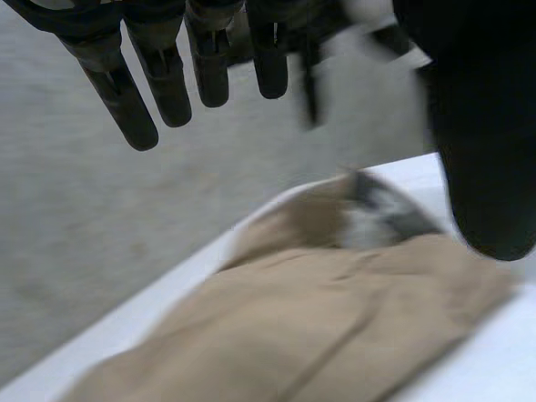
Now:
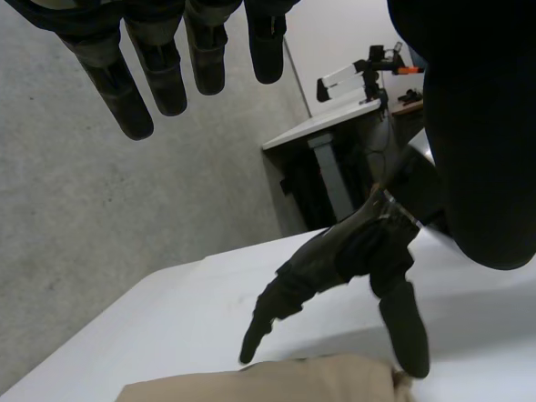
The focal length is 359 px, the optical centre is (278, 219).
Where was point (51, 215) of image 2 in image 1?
[206, 128]
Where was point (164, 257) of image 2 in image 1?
[302, 175]
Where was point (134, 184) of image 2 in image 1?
[277, 102]
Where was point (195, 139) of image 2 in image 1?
[339, 57]
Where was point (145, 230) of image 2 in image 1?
[286, 148]
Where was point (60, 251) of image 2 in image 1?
[213, 160]
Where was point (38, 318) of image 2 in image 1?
[197, 214]
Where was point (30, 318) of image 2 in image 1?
[191, 213]
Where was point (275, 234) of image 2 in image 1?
hidden
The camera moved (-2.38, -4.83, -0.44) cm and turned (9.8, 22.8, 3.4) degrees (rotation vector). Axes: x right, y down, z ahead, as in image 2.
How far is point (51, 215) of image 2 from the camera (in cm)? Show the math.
Same point in image 1: (206, 128)
Lens distortion: small
With the camera's turn undone = (206, 128) rotated by (-9.8, -22.8, -3.4) degrees = (35, 191)
Parallax in y = 191 − 215 = -24 px
Pixels from centre = 191 − 219 = -28 px
Depth = (focal length × move down − pixels from centre × move ahead) ÷ parallax = (359 × (-4.83) − (-28) × (-0.44)) ÷ (-24) = (-1733.97 − 12.32) ÷ (-24) = -1746.29 ÷ (-24) = 72.8 cm
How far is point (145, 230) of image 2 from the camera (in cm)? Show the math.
Same point in image 1: (286, 148)
Lens distortion: small
With the camera's turn undone = (286, 148) rotated by (-9.8, -22.8, -3.4) degrees = (135, 212)
Parallax in y = 212 − 230 = -18 px
Pixels from centre = 212 − 219 = -7 px
Depth = (focal length × move down − pixels from centre × move ahead) ÷ parallax = (359 × (-4.83) − (-7) × (-0.44)) ÷ (-18) = (-1733.97 − 3.08) ÷ (-18) = -1737.05 ÷ (-18) = 96.5 cm
